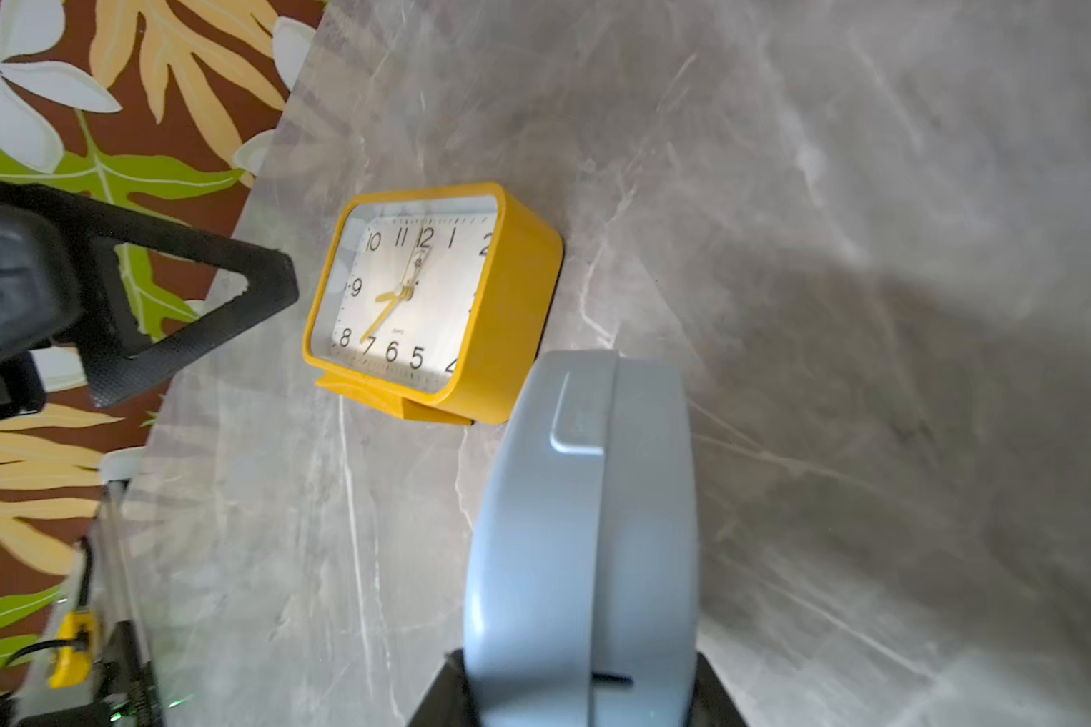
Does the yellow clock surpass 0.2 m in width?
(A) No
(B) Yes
(A) No
